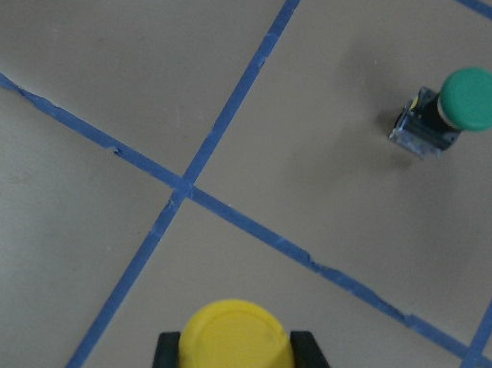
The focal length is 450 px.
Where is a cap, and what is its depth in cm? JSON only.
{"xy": [234, 350], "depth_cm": 14.2}
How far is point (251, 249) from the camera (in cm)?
32.8
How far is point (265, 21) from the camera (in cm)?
35.0
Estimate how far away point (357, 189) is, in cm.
33.3
